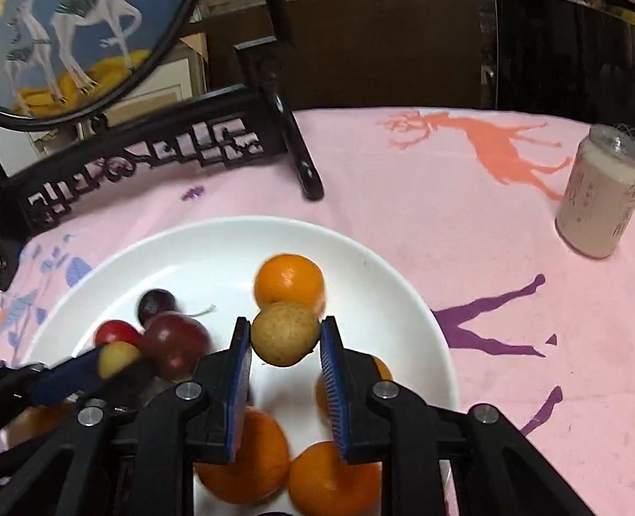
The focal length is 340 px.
> From the camera, how far is point 137,378?
(A) 57.6 cm
(B) 21.3 cm
(C) 12.9 cm
(D) 35.0 cm
(C)
> How far is point 447,450 from me, looking through this camera?
(A) 6.9 cm
(B) 14.7 cm
(C) 3.3 cm
(A)
> Checking: how far is point 430,64 from point 447,450?
(A) 50.8 cm
(B) 186.4 cm
(C) 97.3 cm
(D) 356.9 cm
(C)
> How far is point 207,1 away from point 459,442?
(A) 118.2 cm
(B) 35.7 cm
(C) 215.2 cm
(D) 65.0 cm
(A)
> Quick one: depth of point 316,401?
(A) 16.3 cm
(B) 8.2 cm
(A)
> please estimate depth for point 207,1
(A) 37.7 cm
(B) 78.9 cm
(B)
> Determine whether point 424,284 is positioned at a distance of less than 30 cm from the camera.
(A) Yes
(B) No
(A)
> Which of point 430,64 and point 459,442 is the camera farther from?
(A) point 430,64
(B) point 459,442
(A)
